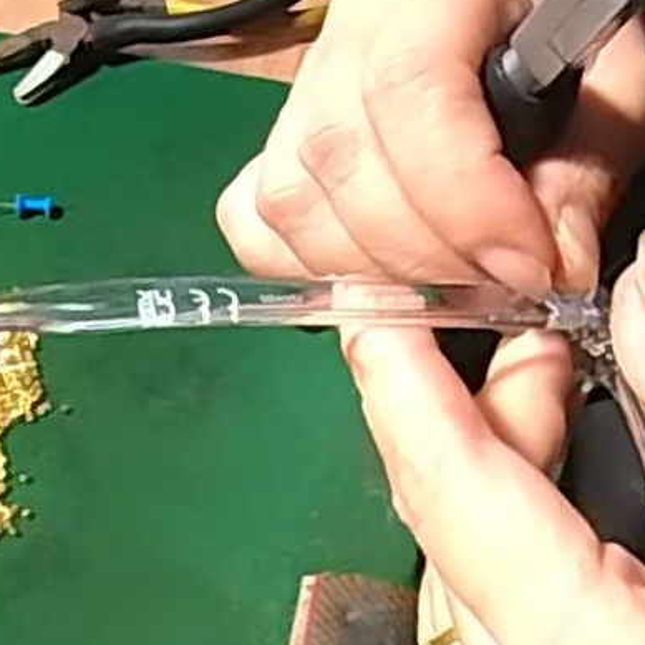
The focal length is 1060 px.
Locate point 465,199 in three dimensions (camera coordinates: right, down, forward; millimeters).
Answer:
(22, -19, 164)

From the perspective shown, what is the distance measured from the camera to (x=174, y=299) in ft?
0.520

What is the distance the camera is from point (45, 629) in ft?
0.974

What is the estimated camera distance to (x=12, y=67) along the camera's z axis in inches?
16.01

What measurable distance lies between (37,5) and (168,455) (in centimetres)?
22.0

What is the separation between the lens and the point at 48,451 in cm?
32.2

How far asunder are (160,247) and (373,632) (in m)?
0.149

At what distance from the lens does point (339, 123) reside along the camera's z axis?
0.573 feet

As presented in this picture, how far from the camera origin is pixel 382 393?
0.161 meters

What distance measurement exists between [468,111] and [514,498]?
0.058 meters

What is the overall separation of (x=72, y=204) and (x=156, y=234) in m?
0.033

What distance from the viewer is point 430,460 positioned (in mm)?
152

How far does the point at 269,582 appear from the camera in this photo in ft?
1.013

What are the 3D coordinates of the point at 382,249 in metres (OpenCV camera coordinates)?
(0.010, -0.012, 0.178)

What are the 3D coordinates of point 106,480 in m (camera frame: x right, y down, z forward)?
(-0.065, 0.047, 0.321)

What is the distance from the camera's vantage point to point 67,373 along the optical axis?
1.104 ft

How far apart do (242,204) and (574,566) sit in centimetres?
9.8

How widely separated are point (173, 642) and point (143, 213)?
5.93 inches
